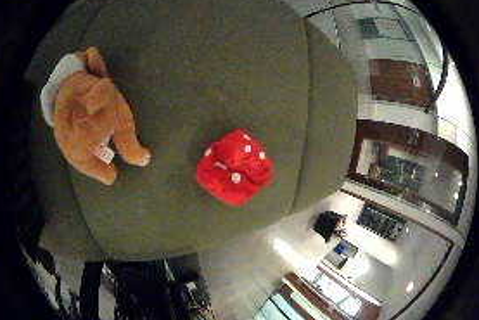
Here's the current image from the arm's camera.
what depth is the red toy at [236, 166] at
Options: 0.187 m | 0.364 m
0.187 m
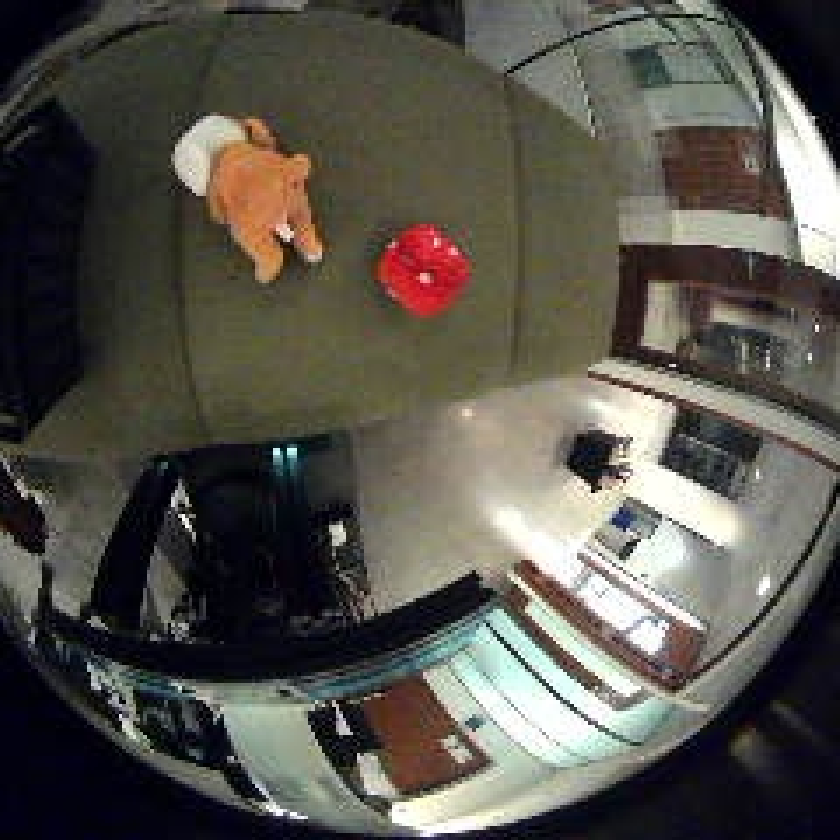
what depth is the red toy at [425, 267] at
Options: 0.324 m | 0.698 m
0.324 m
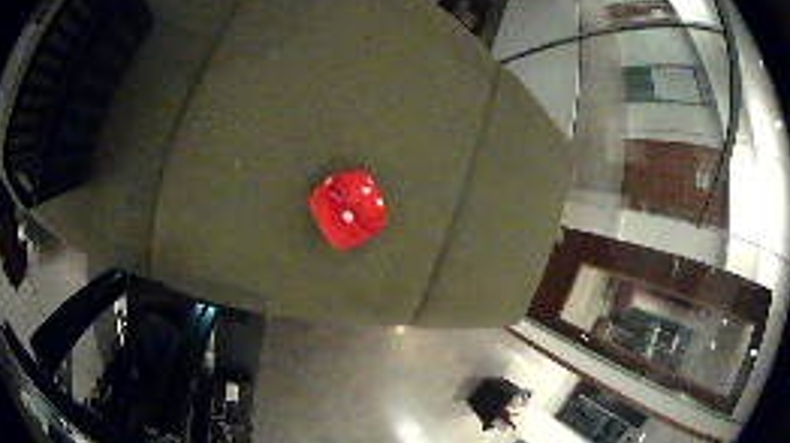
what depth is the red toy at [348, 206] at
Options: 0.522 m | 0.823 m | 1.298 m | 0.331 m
0.331 m
